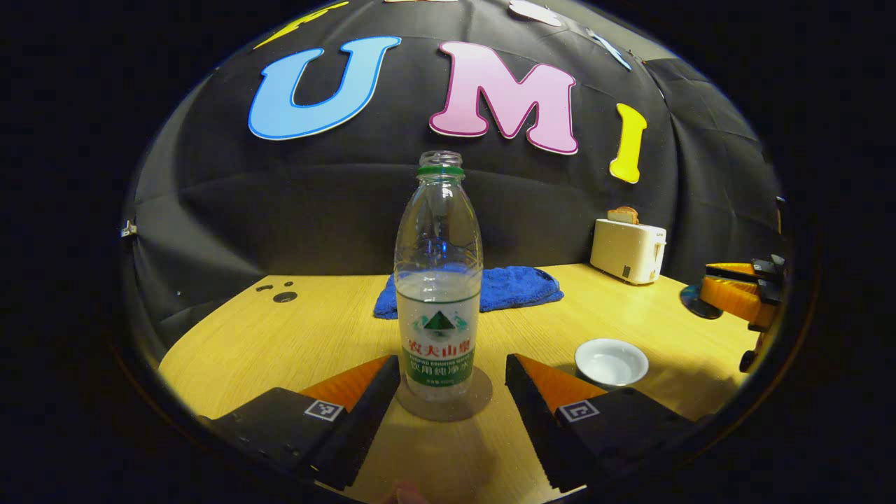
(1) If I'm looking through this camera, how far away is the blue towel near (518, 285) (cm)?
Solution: 40.6 centimetres, roughly.
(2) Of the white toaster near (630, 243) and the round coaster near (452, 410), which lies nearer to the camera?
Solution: The round coaster is closer.
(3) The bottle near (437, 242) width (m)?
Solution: 0.055 metres
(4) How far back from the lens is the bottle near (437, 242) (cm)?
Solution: 12.9 centimetres or so.
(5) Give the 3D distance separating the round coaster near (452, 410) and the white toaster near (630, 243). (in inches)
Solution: I get 22.4 inches.
